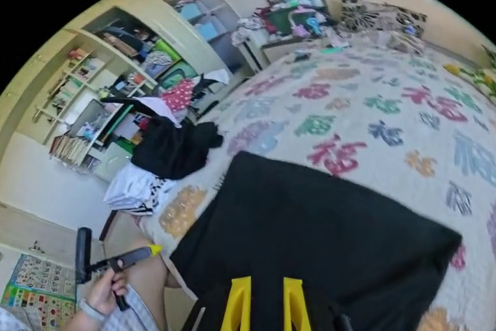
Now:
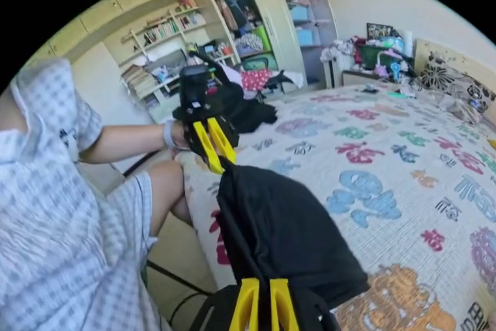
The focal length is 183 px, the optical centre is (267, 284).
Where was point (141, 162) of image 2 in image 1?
[109, 223]
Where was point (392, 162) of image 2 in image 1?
[379, 155]
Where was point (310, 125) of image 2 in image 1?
[263, 131]
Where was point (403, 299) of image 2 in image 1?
out of view
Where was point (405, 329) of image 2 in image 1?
out of view
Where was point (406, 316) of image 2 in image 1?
out of view
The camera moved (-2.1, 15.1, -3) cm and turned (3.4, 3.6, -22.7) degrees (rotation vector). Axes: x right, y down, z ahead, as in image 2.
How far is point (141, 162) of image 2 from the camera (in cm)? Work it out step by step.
In image 1: (109, 223)
Lens distortion: too large to triangulate
Depth by eye ≈ 195.4 cm
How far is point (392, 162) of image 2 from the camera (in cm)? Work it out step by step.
In image 1: (379, 155)
Lens distortion: too large to triangulate
Depth by eye ≈ 30.3 cm
